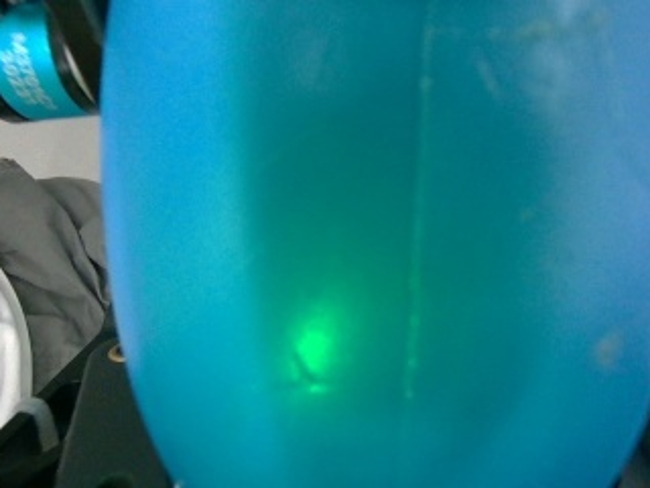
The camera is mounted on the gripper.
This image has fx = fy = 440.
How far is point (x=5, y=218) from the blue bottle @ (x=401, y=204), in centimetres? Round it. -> ~38 cm
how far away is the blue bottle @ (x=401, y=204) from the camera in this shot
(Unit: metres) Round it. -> About 0.05 m from the camera.
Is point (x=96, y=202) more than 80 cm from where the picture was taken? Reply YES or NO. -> NO
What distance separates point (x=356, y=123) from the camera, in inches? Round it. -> Somewhere near 2 in.
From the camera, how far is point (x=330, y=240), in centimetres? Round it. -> It's about 5 cm away.
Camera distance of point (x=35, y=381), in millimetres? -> Maybe 331 mm.
